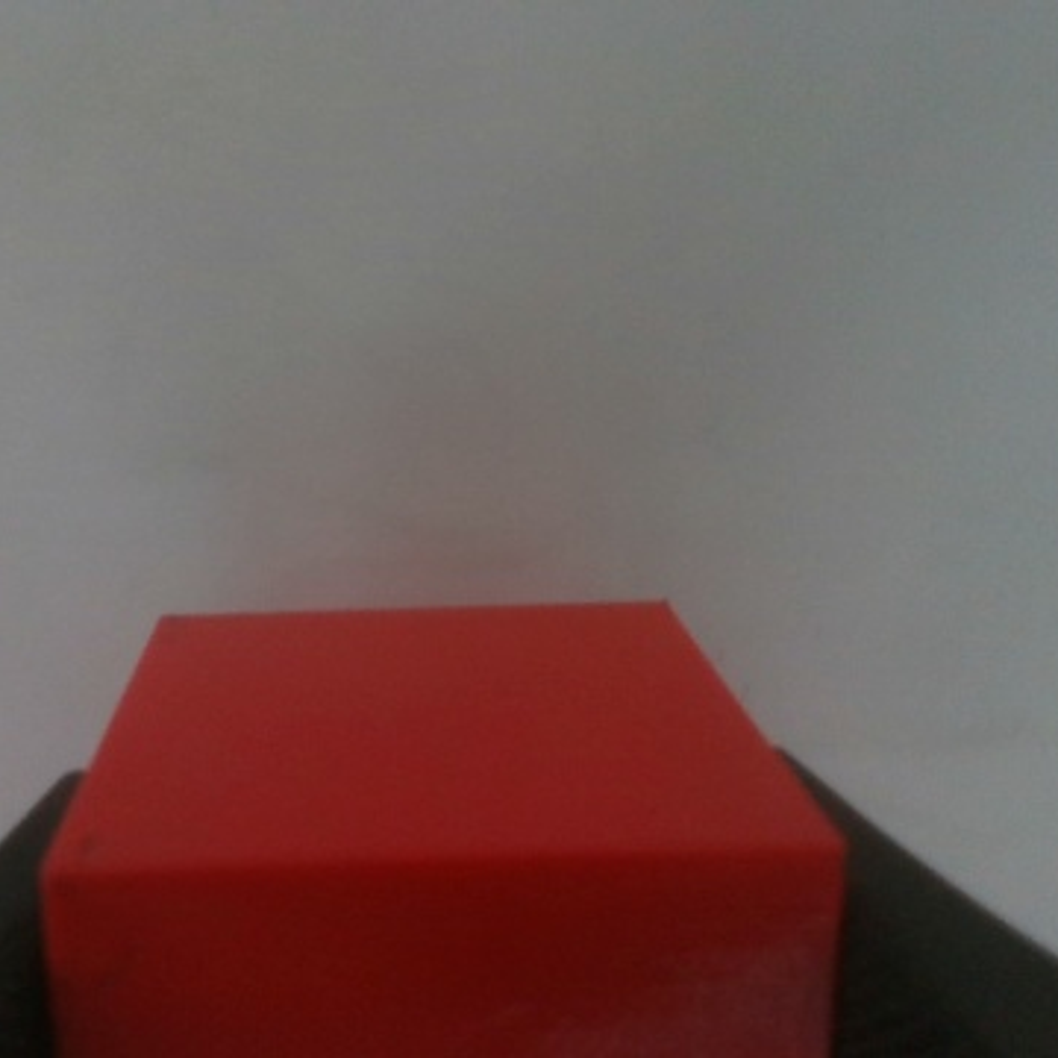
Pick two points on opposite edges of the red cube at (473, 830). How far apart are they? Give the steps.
Physical size ≈ 5.5 cm
Endpoints: (60, 830), (833, 830)
Size in the image = 833 − 60 = 773 px
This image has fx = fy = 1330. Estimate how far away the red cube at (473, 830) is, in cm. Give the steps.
Distance = focal length × physical size ÷ size in the image = 1330 × 5.5 ÷ 773 = 9.5 cm
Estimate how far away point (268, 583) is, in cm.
15.1
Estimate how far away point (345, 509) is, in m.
0.150
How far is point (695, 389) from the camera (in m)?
0.147
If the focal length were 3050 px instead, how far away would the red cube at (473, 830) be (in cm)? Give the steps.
Distance = focal length × physical size ÷ size in the image = 3050 × 5.5 ÷ 773 = 21.7 cm
